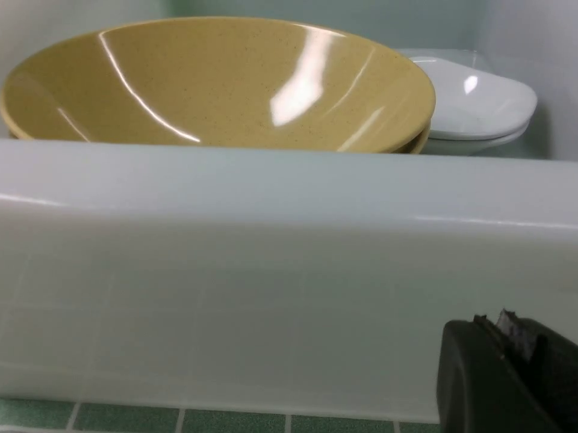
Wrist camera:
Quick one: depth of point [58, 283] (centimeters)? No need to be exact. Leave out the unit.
17
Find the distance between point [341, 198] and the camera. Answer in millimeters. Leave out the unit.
141
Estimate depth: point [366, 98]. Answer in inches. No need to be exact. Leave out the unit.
13
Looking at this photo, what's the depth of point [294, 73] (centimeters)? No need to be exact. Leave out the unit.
37
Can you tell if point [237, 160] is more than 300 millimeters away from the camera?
no
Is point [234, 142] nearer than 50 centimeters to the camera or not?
yes
